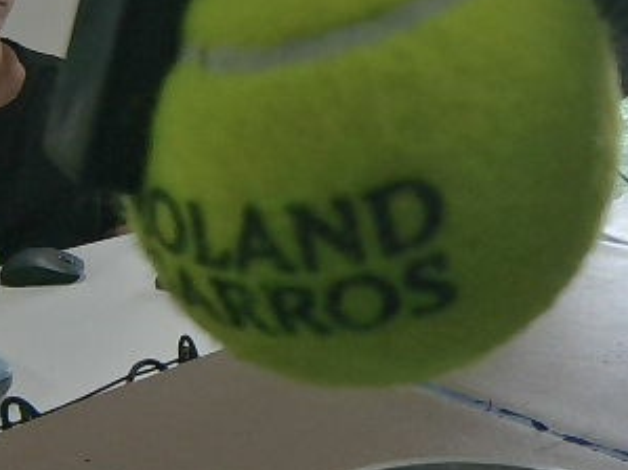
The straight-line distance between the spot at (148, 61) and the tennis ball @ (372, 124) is 3.8cm.
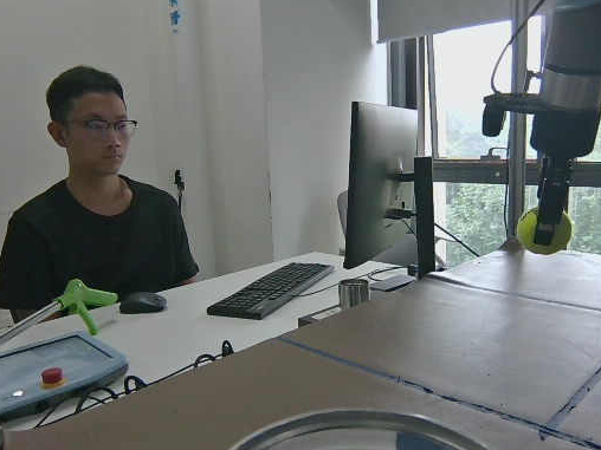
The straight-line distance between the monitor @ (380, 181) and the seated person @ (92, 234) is 77.0cm.
